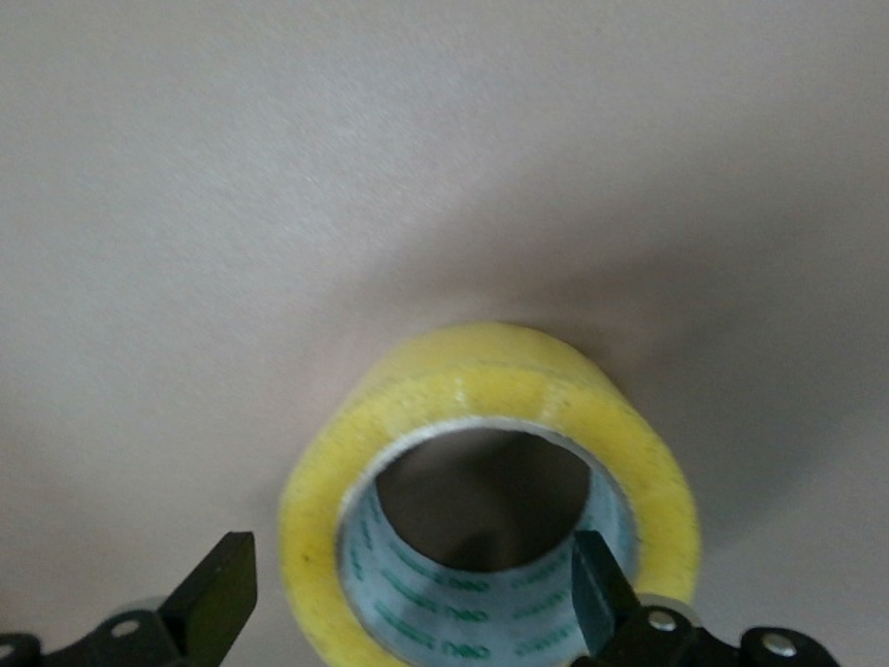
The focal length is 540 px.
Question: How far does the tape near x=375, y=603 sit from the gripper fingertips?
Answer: Around 22 mm, I'd say.

